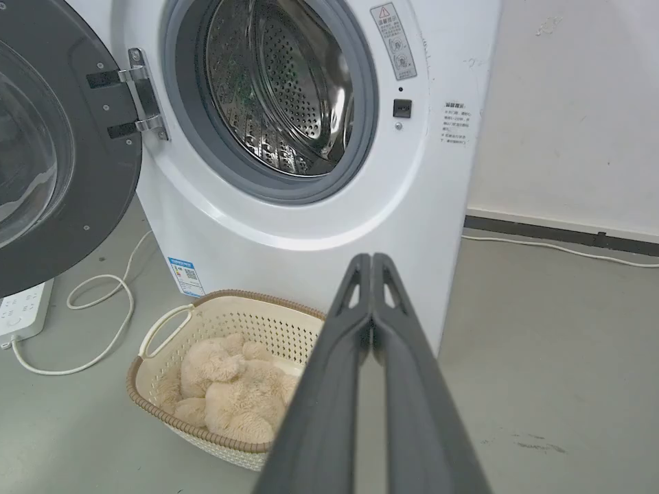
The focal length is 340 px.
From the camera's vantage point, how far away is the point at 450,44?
13.09 inches

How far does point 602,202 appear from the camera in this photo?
0.817 m

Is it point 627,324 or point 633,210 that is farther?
point 633,210

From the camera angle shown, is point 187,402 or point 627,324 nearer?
point 187,402

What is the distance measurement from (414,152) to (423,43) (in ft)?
0.410

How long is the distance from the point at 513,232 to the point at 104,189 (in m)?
0.990

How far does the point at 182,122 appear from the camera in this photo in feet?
1.839

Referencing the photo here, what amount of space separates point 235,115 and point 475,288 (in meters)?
0.667

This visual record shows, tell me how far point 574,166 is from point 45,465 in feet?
4.107

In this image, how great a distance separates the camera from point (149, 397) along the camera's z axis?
525 millimetres

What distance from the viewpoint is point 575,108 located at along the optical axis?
730mm

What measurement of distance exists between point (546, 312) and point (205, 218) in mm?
757

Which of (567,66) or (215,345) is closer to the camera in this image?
(215,345)

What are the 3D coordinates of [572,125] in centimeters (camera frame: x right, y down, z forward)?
(58.8, -29.7, 75.0)

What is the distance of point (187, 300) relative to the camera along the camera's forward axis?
0.853 metres

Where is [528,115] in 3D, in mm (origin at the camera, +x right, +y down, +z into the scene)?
(493, -327, 780)

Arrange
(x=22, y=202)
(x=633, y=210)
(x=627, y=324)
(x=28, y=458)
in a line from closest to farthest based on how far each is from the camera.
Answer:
1. (x=22, y=202)
2. (x=28, y=458)
3. (x=627, y=324)
4. (x=633, y=210)

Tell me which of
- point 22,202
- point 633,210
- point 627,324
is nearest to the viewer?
point 22,202

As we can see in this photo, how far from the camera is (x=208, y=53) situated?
0.555 m

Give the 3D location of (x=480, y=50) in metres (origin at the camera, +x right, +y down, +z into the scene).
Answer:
(0.153, -0.201, 0.324)

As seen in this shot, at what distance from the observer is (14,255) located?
0.523 m

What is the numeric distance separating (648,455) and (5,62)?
3.431 feet

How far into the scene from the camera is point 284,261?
621 millimetres
